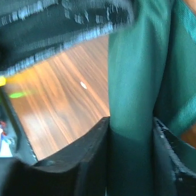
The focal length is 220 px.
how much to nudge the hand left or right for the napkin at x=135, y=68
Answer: 0.004 m to the right.
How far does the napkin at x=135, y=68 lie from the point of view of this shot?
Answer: 0.117 m.
